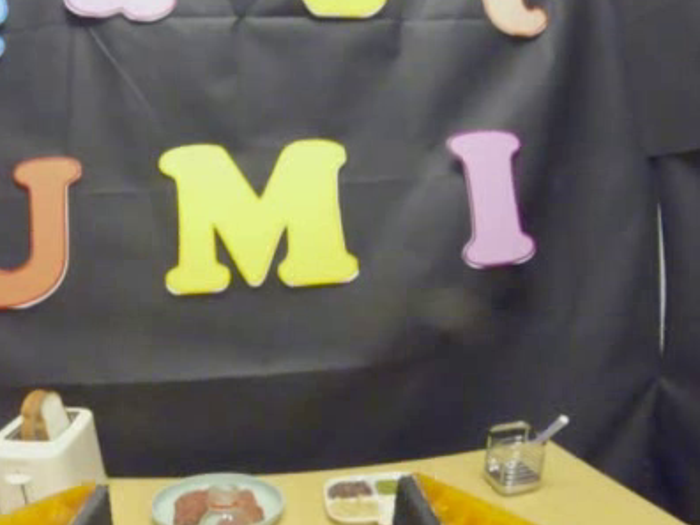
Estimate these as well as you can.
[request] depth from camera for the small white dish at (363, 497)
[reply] 797mm
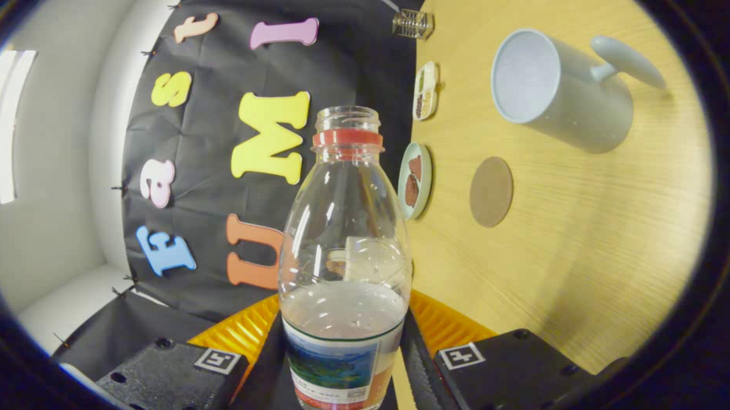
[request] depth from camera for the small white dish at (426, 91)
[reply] 578mm
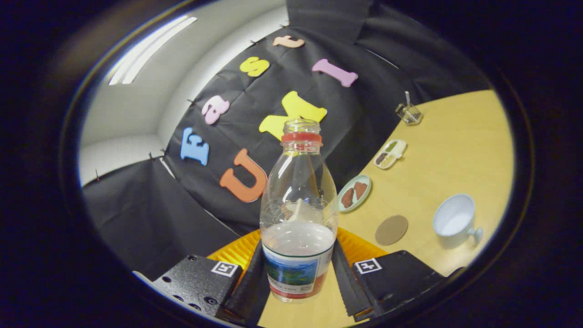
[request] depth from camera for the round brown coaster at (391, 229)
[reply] 287mm
